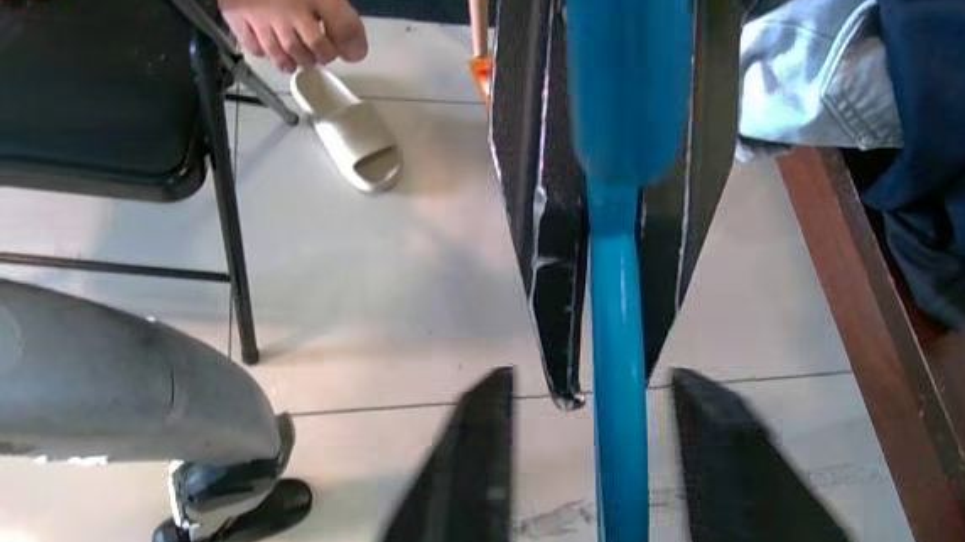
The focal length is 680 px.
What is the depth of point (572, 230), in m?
0.092
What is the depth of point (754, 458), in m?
0.086
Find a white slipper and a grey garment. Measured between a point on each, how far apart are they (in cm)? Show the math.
White slipper: pixel (355, 134), depth ≈ 105.9 cm
Grey garment: pixel (815, 78), depth ≈ 33.5 cm
Gap in the image plane ≈ 44.8 cm
Depth gap = 105.9 - 33.5 = 72.4 cm
Distance = sqrt(gap in the image plane^2 + depth gap^2) = sqrt(44.8^2 + 72.4^2) = 85.1 cm
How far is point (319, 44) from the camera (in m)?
0.526
